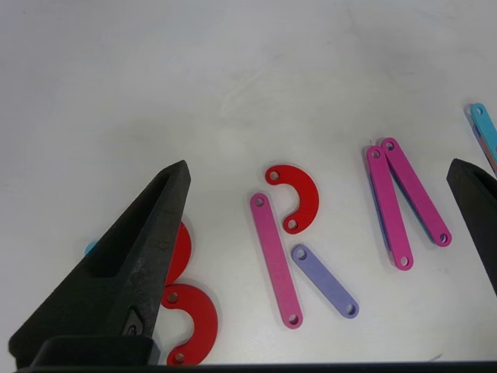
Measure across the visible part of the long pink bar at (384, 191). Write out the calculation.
Actual span ~ 13.0 cm
Edge pixels: (372, 146), (405, 270)
Span in pixels = sqrt((405 - 372)**2 + (270 - 146)**2) = 128 px
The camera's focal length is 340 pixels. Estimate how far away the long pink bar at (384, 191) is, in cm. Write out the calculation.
Distance = focal length * actual span / span in pixels = 340 * 13.0 / 128 = 34.5 cm
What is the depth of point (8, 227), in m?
0.271
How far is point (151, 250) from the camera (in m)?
0.089
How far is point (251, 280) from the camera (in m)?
0.308
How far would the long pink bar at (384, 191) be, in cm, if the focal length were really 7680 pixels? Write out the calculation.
Distance = focal length * actual span / span in pixels = 7680 * 13.0 / 128 = 780.0 cm
